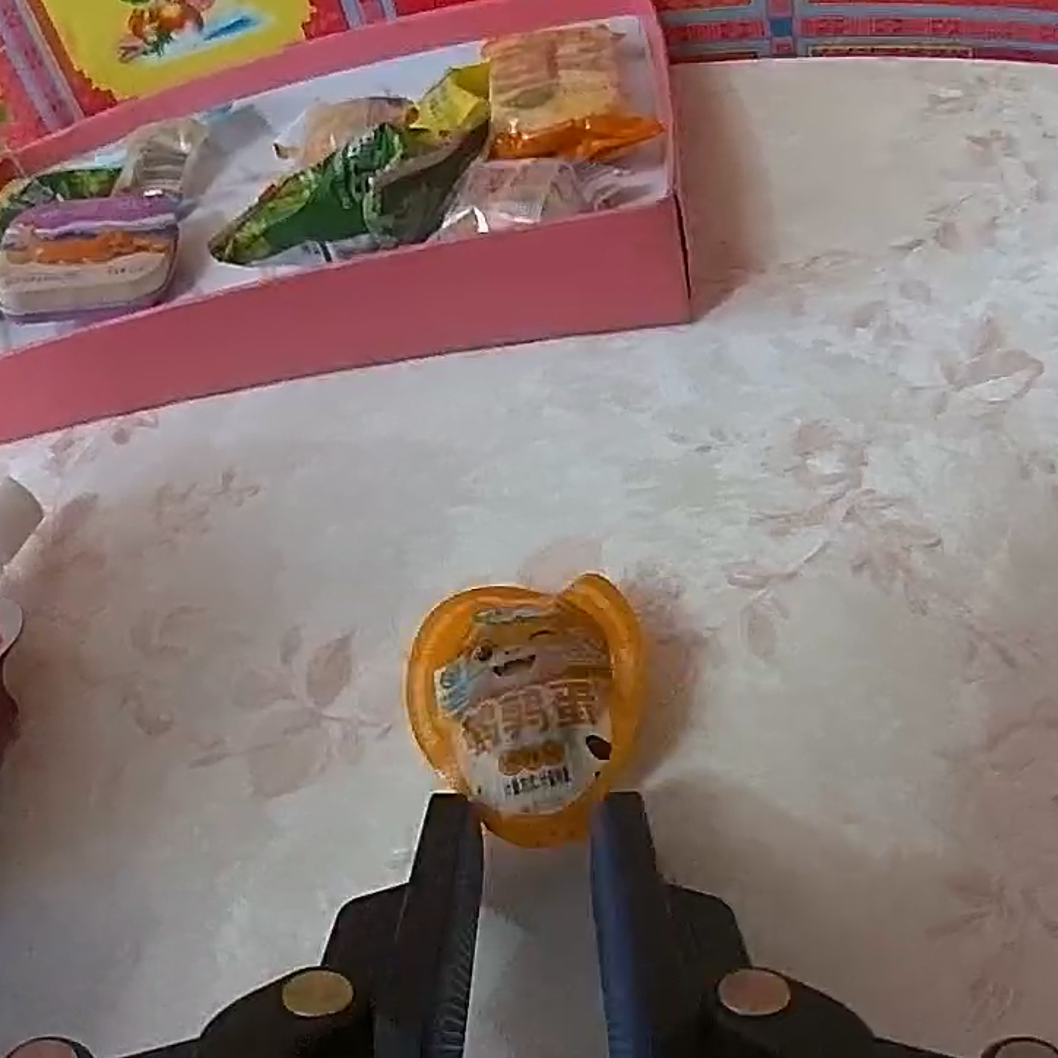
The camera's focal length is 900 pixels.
(1) Can I get the width of the orange heart-shaped snack pack @ 529,699 (centimeters)?
Solution: 3.6
(2) Camera-to-orange heart-shaped snack pack @ 529,699 range (centimeters)?
Solution: 13.2
(3) Estimate depth: the round table @ 1048,556. [centimeters]
Solution: 14.3
